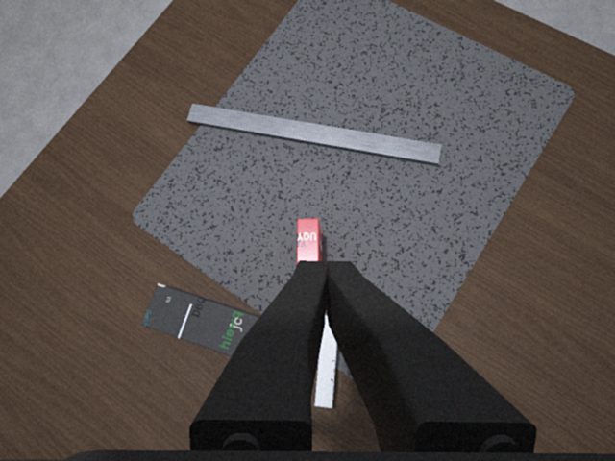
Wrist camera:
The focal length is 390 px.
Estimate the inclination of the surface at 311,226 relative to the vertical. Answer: 90°
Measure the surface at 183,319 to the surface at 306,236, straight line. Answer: 4.6 in
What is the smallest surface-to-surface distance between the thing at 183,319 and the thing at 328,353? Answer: 1.6 in
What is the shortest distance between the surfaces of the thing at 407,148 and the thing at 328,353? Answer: 5.9 in
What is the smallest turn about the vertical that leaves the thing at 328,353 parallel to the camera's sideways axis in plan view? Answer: 84°
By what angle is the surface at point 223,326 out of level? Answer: 0°
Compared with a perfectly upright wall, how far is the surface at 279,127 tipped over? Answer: 90°
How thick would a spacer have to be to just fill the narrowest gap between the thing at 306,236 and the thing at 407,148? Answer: 3.3 in
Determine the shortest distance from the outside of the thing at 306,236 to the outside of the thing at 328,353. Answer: 1.3 in
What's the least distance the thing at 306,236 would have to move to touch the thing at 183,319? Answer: 1.8 in
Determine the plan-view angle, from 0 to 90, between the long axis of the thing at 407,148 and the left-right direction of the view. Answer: 13°
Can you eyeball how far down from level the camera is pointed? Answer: 75°
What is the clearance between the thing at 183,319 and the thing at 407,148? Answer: 6.2 in
